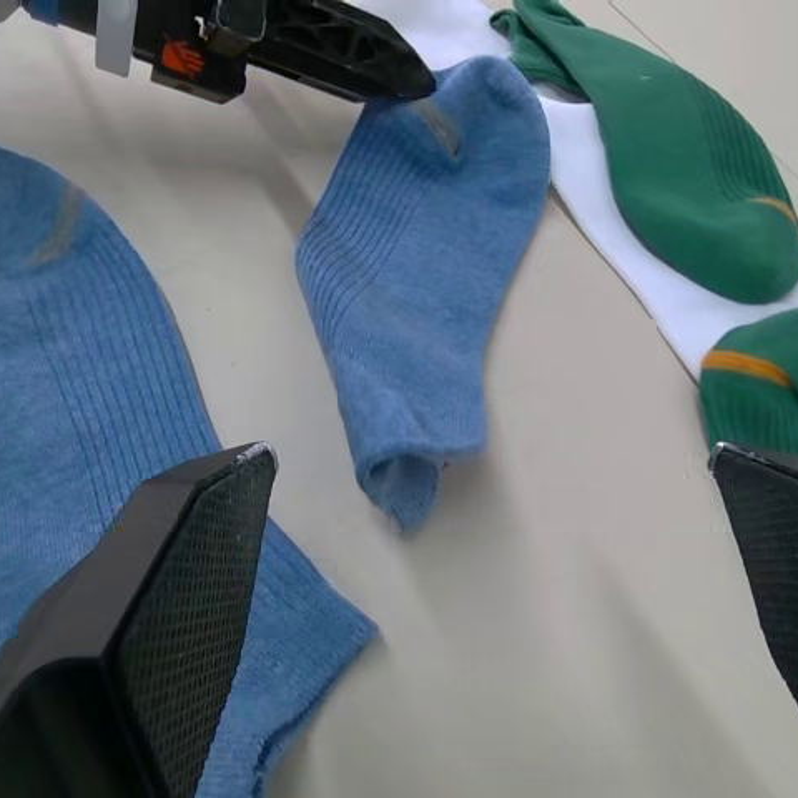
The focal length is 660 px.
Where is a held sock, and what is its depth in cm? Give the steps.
Location: (419, 283)
Edges: (297, 256), (501, 307)
Apparent span = √((501 − 297)² + (307 − 256)²) = 210 px
Real span ≈ 7.3 cm
Depth = focal length × real span ÷ apparent span = 660 × 7.3 ÷ 210 = 22.9 cm
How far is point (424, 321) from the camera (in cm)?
21.7
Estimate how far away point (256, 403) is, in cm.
19.6
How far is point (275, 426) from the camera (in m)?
0.19
